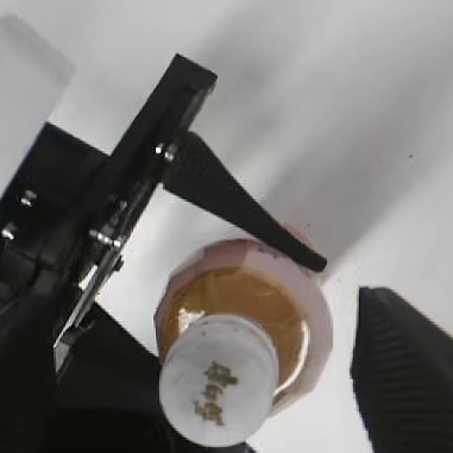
Operator: From the tips of the fingers, how far forward along the approach axis is the cap at [219, 379] in inches?
Robot: 0.6 inches
Operator: Tell me how to nudge the arm so it's aiming right at the cap at [219, 379]. (Unit: inches)
Robot: 0.1 inches to the right, 1.0 inches down
